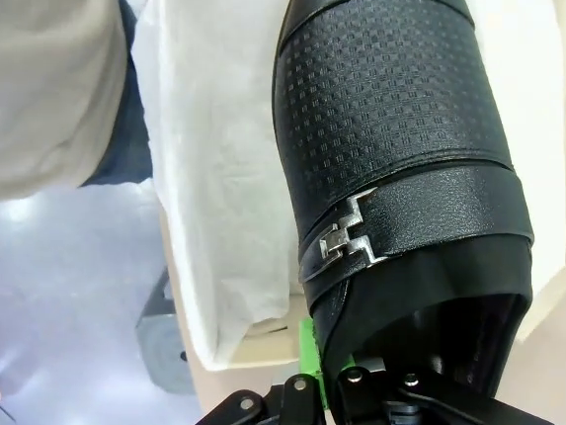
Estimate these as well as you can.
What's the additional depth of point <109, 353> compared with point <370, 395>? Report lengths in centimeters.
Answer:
126.7 centimeters
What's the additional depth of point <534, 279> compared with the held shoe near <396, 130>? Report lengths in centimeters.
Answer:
16.3 centimeters
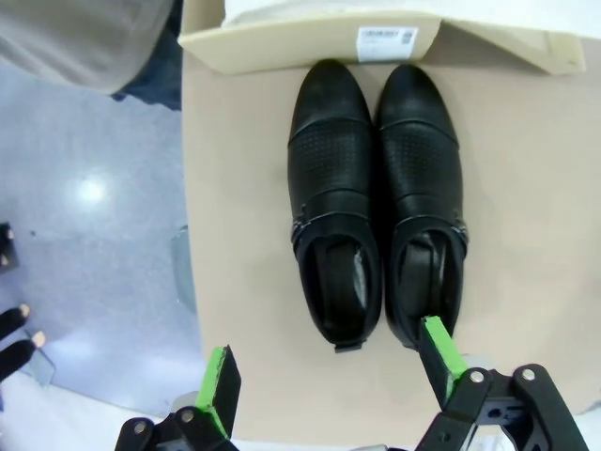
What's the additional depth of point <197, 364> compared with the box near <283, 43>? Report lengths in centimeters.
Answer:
120.4 centimeters
